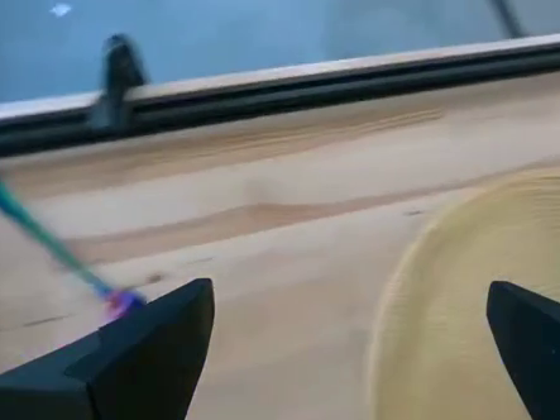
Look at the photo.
Input: Tell me which way, left or right, the TCP should go for the thin teal handle seen at (34,228).
Output: left
Input: How far is the thin teal handle seen at (34,228) from where the picture was taken, in inches? Number only.
Output: 11.2
